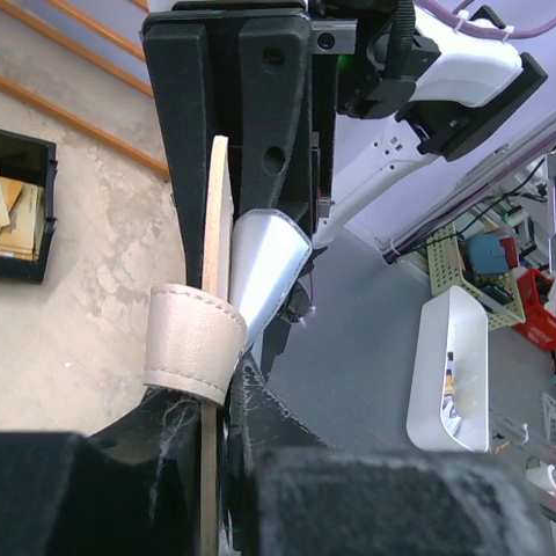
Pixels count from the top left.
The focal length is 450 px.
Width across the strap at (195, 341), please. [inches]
0.9 in

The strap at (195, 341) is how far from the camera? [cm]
10.2 cm

